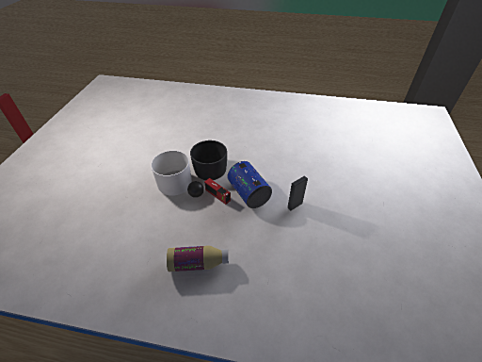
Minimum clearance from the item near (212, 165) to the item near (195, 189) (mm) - 32 millimetres
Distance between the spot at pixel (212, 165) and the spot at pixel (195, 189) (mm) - 78 millimetres
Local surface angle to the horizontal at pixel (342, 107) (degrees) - 0°
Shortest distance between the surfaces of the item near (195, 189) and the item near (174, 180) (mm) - 10 millimetres
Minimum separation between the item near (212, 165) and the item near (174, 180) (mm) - 10 millimetres
